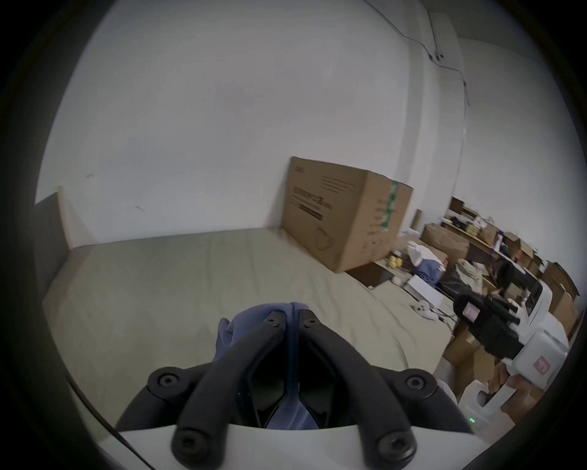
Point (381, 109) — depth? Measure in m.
Around 1.262m.
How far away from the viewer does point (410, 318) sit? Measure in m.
Around 0.563m.
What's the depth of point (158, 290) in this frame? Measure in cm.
Around 47.5cm.
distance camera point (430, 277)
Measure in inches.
Around 32.6in.
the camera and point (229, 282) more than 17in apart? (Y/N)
Y.
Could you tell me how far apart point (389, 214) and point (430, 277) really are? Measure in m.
Around 0.488m.
